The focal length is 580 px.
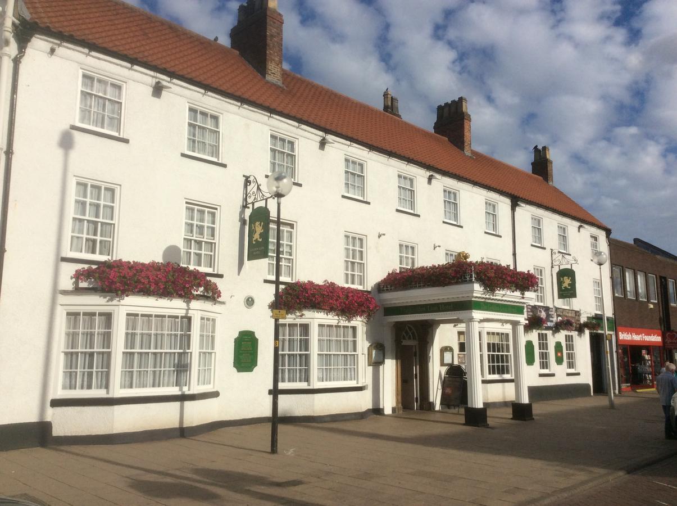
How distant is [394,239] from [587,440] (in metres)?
8.47

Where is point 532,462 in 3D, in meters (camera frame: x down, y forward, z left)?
(3.83, 10.59, -3.56)

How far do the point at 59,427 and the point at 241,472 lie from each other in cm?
455

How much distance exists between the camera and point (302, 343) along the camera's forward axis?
16016mm

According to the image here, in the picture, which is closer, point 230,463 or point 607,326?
point 230,463

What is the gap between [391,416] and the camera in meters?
17.5

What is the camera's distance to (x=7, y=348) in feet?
36.2

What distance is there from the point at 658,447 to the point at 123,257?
488 inches

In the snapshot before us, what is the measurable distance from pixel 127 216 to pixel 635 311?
28022 millimetres

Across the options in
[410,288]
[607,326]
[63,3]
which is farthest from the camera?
[607,326]

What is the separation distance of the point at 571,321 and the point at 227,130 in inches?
700

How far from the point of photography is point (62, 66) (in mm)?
12547

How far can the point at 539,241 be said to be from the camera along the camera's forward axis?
25875 mm

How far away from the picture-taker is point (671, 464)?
35.8 ft

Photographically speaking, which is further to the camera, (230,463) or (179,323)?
(179,323)

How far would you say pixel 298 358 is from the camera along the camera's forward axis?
15898mm

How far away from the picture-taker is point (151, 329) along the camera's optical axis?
1262cm

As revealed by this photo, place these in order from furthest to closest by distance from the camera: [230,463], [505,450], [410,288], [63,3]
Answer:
[410,288], [63,3], [505,450], [230,463]

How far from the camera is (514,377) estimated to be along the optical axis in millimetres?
16906

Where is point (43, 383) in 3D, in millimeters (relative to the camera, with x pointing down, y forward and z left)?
(2579, 11414, 5822)

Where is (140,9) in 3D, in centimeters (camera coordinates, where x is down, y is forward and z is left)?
(-728, 1731, 594)

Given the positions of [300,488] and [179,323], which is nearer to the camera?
[300,488]

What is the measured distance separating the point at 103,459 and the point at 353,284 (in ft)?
30.9
